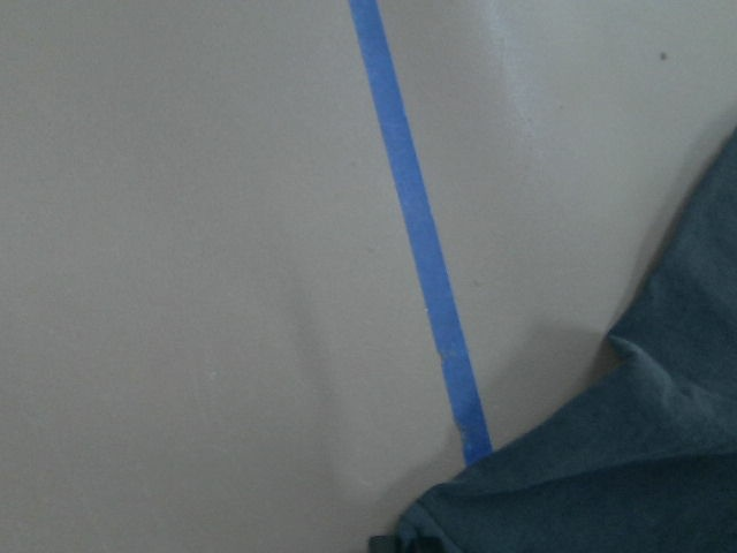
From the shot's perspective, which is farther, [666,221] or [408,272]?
[666,221]

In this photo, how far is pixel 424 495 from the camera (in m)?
0.16

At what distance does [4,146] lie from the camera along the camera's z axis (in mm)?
160

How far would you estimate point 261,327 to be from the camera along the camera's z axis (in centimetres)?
16.4

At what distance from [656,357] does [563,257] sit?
0.05 m

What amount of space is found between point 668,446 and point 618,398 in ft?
0.07

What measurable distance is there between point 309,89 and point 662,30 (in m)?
0.15

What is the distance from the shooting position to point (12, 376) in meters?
0.15

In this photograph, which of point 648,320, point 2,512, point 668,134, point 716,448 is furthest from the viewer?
point 668,134

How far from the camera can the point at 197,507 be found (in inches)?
5.94

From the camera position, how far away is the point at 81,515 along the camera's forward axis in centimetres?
14.5

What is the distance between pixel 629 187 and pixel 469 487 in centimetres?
12.6

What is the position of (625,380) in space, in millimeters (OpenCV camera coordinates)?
(79, 31, 164)

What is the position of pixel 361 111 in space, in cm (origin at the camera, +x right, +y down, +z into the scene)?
(-0.3, -5.8, 18.5)

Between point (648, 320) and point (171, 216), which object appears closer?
point (171, 216)

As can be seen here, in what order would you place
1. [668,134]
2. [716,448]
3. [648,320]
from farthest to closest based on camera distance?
1. [668,134]
2. [648,320]
3. [716,448]

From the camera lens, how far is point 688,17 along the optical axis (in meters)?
0.23

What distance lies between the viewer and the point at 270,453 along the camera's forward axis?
15.7 cm

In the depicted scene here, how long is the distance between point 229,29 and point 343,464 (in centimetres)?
14.8

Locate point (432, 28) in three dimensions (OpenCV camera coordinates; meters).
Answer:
(0.023, -0.093, 0.198)

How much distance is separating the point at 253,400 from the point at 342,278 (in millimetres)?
46

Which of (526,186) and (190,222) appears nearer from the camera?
(190,222)

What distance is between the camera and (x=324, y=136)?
0.593 ft
